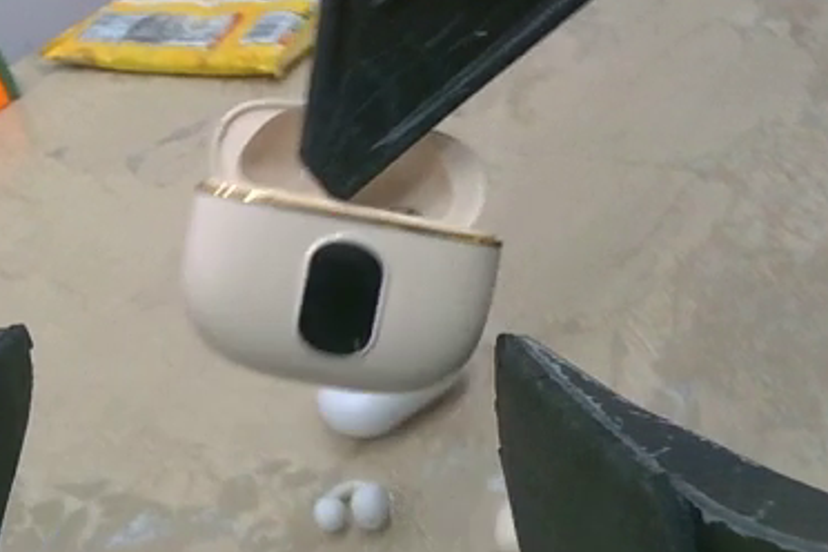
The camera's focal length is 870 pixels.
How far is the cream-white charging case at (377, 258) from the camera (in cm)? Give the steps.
True size ≈ 5.2 cm
Endpoints: (190, 220), (495, 282)
Size in the image = √((495 - 190)² + (282 - 220)²) = 311 px
Distance = focal length × true size / size in the image = 870 × 5.2 / 311 = 14.5 cm
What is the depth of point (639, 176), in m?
0.46
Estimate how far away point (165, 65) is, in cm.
68.2
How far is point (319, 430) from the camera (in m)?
0.37
